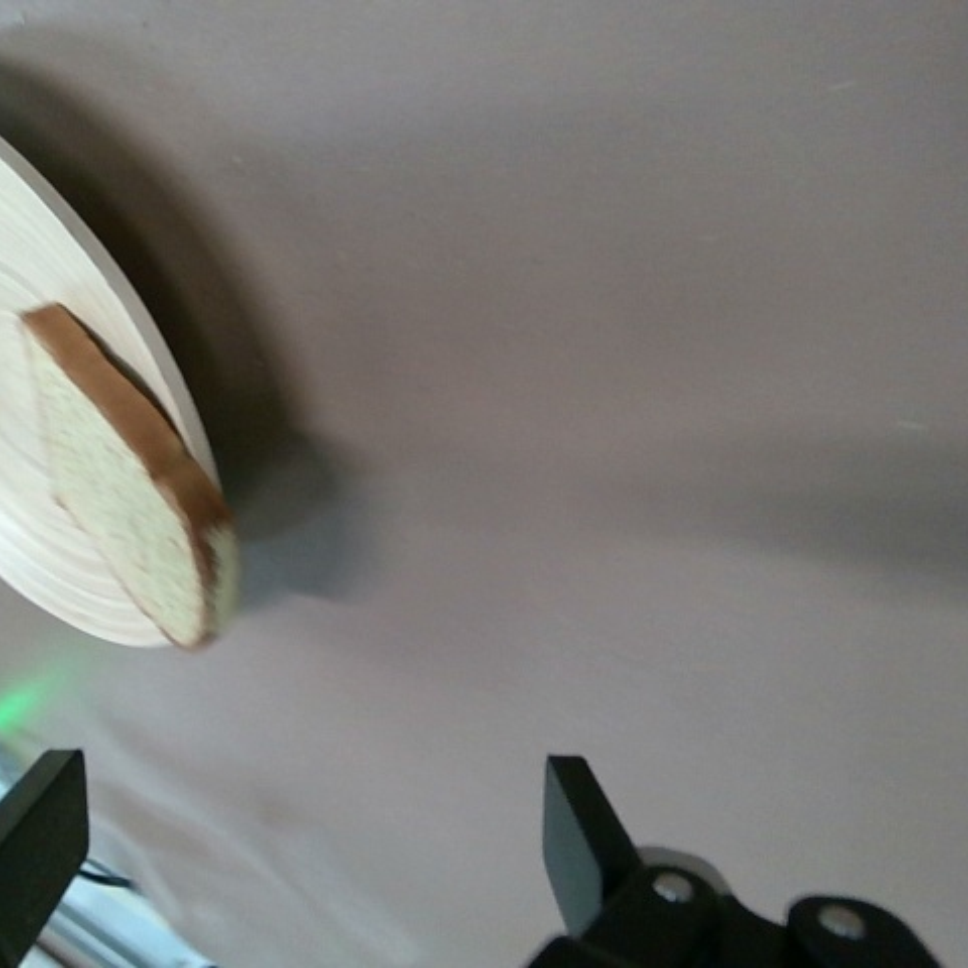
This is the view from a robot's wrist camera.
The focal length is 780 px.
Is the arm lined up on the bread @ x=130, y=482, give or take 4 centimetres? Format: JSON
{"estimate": false}

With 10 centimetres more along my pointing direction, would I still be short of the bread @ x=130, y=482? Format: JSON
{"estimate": true}

